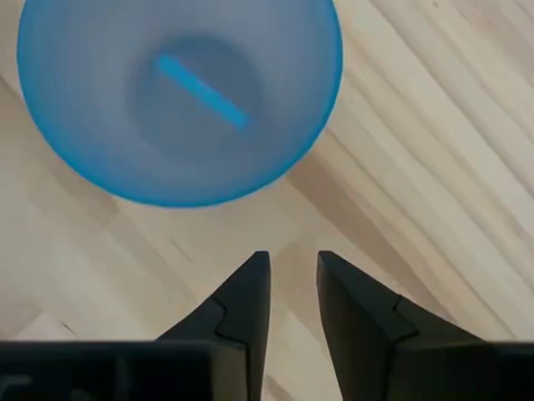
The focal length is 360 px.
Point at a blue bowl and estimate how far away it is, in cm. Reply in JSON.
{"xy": [181, 88], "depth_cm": 25.8}
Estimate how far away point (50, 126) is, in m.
0.184
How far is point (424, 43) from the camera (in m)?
0.286
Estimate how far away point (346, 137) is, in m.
0.280
